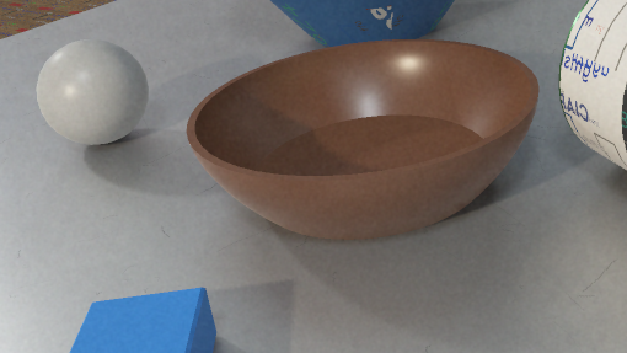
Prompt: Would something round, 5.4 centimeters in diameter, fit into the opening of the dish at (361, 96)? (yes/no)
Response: yes

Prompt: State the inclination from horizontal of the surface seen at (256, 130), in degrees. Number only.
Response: 55

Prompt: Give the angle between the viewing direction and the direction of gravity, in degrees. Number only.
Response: 63

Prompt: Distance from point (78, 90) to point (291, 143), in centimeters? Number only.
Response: 8.4

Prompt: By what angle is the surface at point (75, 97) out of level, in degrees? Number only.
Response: 75

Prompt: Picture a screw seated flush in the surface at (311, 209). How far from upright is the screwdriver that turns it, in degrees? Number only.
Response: 63

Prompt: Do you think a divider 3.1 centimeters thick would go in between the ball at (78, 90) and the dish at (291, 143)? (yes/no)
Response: yes

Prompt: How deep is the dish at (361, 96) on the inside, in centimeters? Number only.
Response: 2.5

